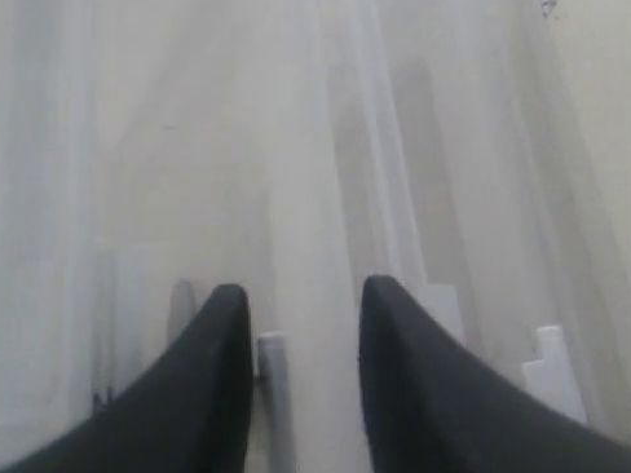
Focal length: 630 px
Estimate the camera's range to the point at column 588, row 88. In millimeters, please. Just the number. 193
How far apart are the point at column 588, row 88 and the point at column 545, row 30 in real space, point to point (millimeters)? Just the number. 29
I'd like to know the distance between the point at column 588, row 378 and the point at column 596, row 122. In millimeters, please. Just the number. 74
Tell me the distance from the viewpoint to the point at column 588, row 378. In millimeters, please. Just the number. 190
Camera distance of the point at column 596, row 122 (millimeters)? Just the number. 191
